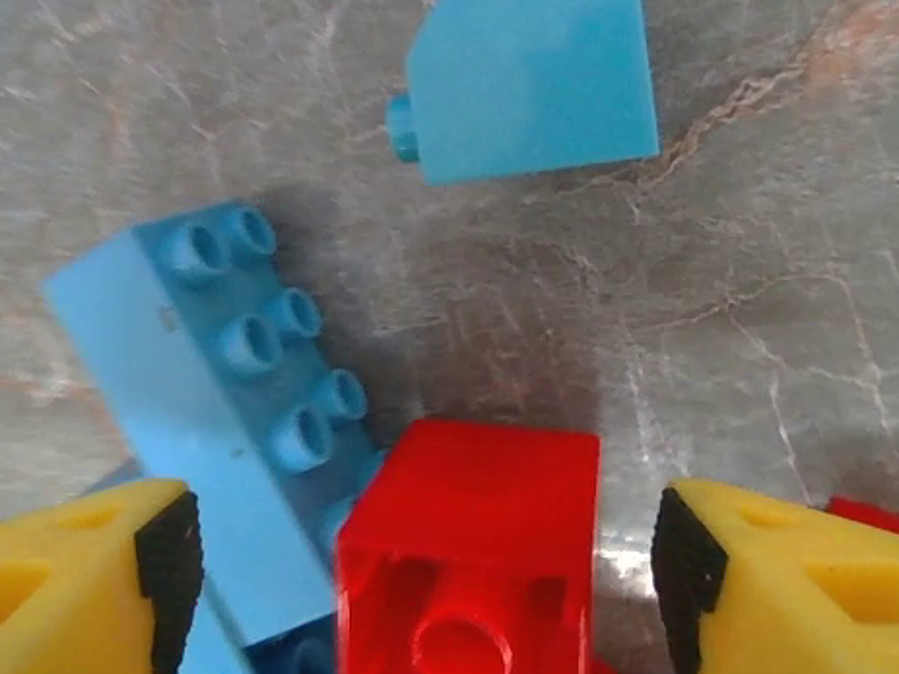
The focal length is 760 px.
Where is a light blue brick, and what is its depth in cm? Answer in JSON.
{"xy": [193, 338], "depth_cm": 10.9}
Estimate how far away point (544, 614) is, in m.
0.096
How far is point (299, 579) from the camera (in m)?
0.110
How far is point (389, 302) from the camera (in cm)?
13.3
